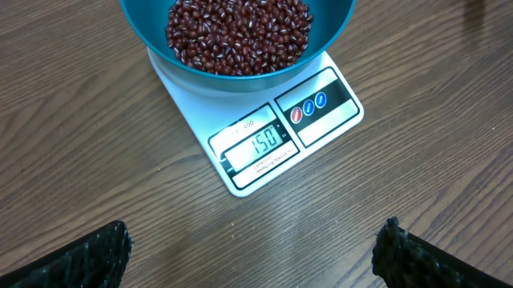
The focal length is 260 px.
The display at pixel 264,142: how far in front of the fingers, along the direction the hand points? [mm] 147
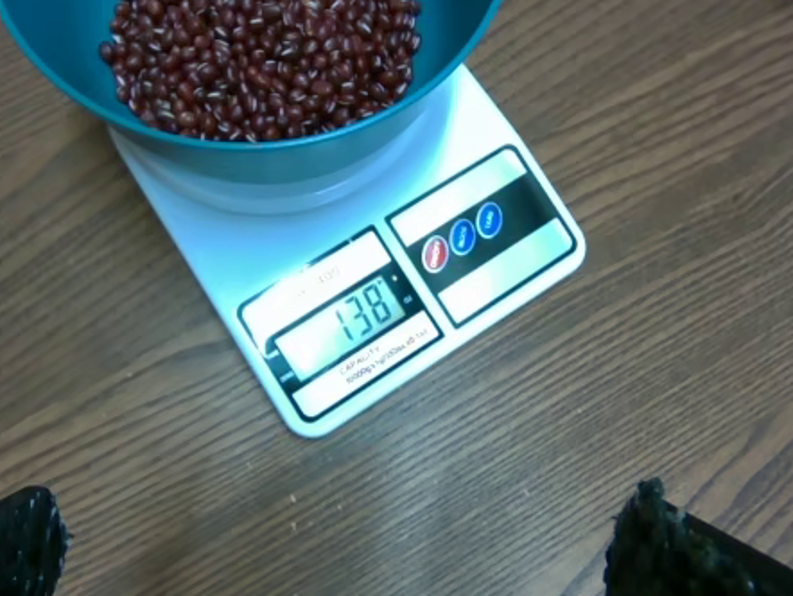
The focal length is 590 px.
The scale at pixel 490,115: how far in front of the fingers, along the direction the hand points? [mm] 199
